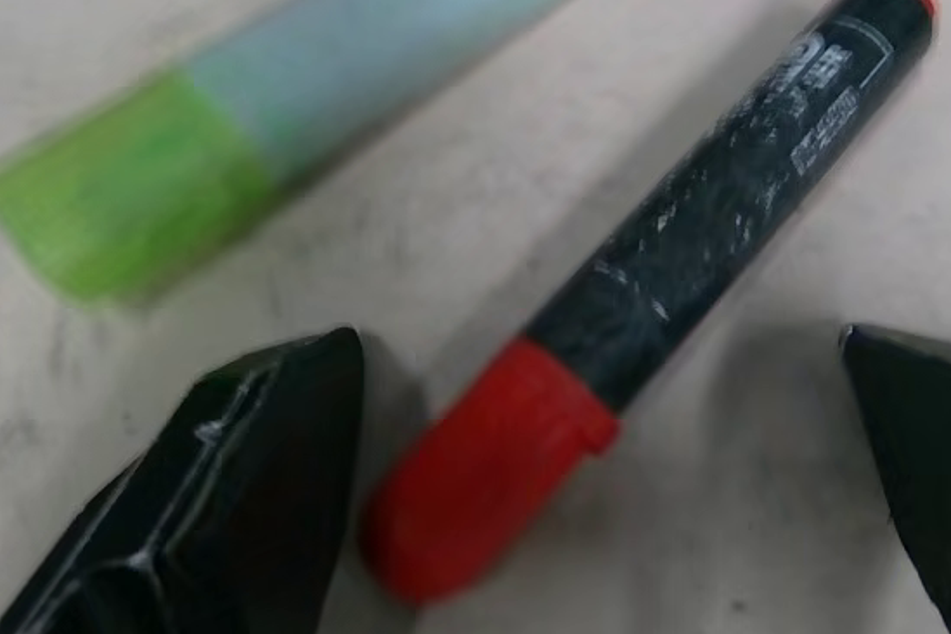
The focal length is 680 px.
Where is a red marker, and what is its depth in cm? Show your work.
Pixel: (666, 271)
Edge pixels: (606, 240), (697, 326)
Span in pixels = sqrt((697 - 606)^2 + (326 - 240)^2) = 125 px
Physical span: about 1.7 cm
Distance = focal length * physical span / span in pixels = 680 * 1.7 / 125 = 9.2 cm
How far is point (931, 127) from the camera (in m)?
0.116
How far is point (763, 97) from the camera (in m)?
0.103
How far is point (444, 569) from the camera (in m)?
0.080
